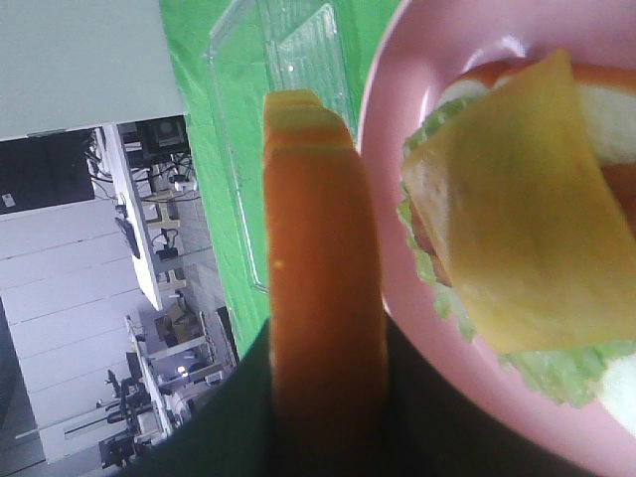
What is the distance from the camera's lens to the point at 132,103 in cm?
70.8

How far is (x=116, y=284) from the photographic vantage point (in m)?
4.686

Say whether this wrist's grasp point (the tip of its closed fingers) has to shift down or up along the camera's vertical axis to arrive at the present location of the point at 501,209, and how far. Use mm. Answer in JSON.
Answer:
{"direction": "up", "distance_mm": 35}

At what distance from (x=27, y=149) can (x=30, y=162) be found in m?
0.055

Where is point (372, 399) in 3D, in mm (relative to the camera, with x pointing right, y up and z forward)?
(9, -29, 79)

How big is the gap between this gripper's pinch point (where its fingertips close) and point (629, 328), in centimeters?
8.7

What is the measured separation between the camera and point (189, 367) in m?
4.396

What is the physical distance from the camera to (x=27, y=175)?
2139 mm

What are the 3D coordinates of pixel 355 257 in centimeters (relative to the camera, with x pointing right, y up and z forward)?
(0.6, -0.6, 7.7)

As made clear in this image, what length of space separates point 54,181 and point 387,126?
2.290 m

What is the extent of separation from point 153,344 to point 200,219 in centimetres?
140.7

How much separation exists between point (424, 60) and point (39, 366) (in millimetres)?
5008

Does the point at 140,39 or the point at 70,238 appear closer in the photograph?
the point at 140,39

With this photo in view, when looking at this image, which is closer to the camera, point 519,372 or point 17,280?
point 519,372

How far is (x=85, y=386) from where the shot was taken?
4552mm

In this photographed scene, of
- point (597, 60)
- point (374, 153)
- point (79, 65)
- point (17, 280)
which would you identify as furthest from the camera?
point (17, 280)

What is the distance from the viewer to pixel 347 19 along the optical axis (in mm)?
292

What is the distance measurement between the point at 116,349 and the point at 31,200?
2896mm

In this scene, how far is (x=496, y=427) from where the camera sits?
7.1cm

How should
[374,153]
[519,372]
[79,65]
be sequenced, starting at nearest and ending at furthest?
[519,372]
[374,153]
[79,65]

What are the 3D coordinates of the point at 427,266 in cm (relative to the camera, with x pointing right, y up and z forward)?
(5.2, -2.2, 23.6)

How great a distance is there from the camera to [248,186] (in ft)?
1.316

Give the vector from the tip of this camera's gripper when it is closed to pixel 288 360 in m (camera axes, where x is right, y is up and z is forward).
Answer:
(-0.005, 0.009, -0.043)

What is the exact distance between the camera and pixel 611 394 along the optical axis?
160 millimetres

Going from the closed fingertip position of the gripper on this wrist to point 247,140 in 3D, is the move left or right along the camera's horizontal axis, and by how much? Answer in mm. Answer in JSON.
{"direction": "left", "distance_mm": 58}

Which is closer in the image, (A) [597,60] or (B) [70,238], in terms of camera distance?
(A) [597,60]

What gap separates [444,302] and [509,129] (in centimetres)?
10.0
